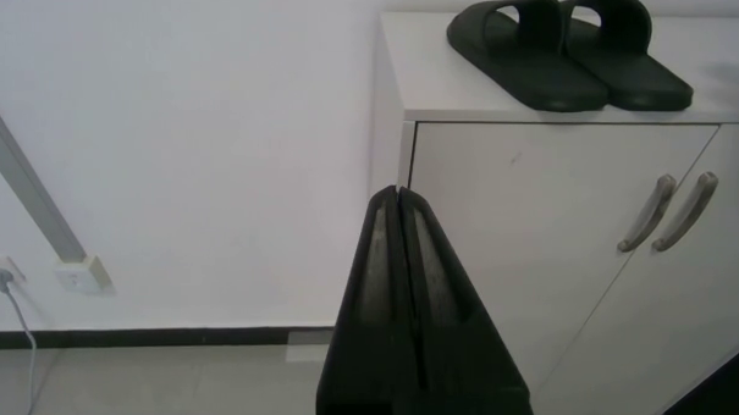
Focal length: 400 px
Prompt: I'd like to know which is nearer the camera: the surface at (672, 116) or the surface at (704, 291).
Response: The surface at (672, 116) is in front.

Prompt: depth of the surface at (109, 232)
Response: Roughly 63.8cm.

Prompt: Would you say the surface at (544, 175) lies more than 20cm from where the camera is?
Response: yep

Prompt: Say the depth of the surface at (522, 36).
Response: About 33.8cm from the camera.

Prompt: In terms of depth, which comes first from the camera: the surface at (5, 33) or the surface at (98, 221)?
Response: Looks like the surface at (5, 33).

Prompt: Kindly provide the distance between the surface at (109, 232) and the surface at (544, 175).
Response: Estimated: 65.3cm.

